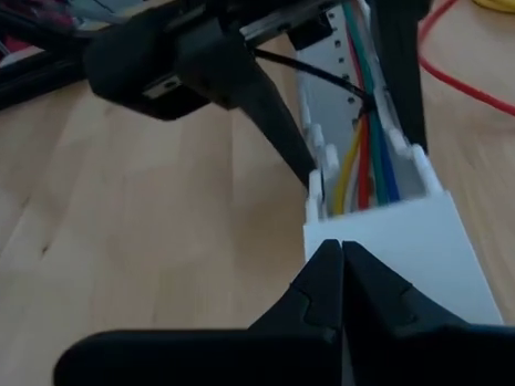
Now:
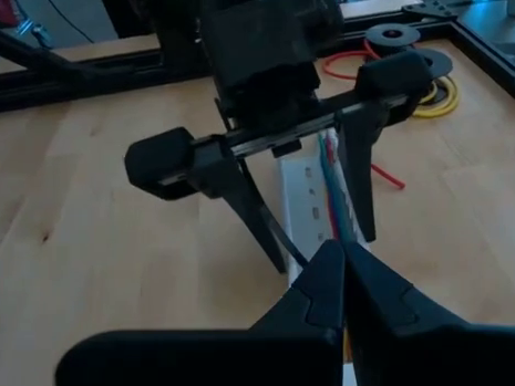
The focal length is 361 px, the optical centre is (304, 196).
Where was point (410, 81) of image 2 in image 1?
out of view
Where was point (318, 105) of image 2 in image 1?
moved
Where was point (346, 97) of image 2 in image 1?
moved
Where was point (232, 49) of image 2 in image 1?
out of view
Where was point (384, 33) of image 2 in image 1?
out of view
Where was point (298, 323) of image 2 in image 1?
on the gripper
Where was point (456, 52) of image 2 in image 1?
out of view
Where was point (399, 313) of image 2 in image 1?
on the gripper
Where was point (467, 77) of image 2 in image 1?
out of view
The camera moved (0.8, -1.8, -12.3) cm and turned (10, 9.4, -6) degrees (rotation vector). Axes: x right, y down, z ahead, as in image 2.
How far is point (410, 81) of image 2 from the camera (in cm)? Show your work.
In image 1: out of view, so can't triangulate
Depth ~ 21.6 cm
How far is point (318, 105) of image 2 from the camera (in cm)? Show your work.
In image 1: it moved, so can't triangulate
Depth ~ 22.6 cm
